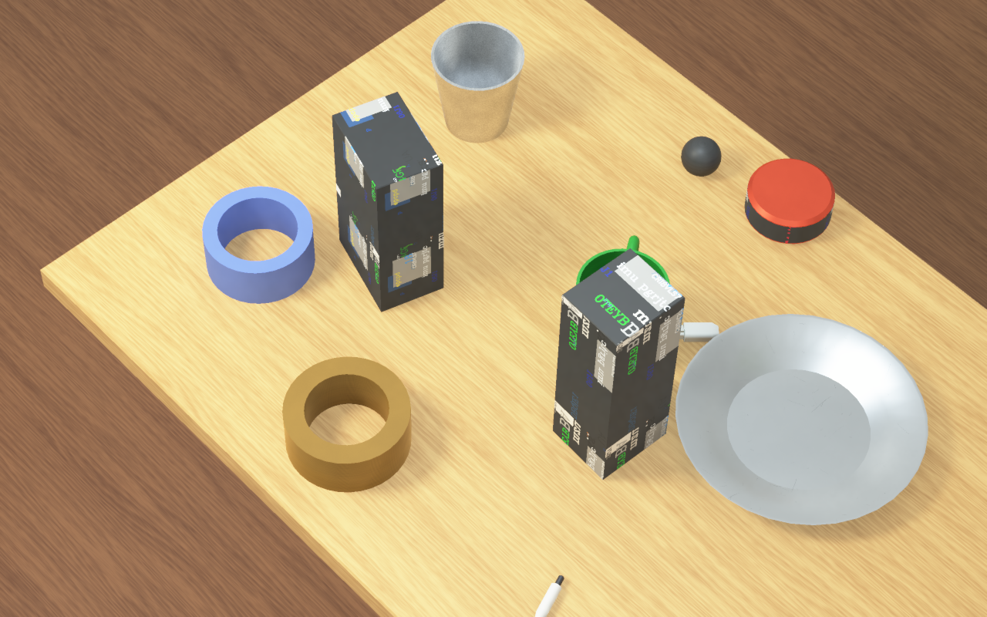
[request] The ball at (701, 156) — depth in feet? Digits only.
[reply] 7.3
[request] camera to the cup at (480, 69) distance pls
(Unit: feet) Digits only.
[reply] 7.5
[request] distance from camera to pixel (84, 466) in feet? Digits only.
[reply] 9.2
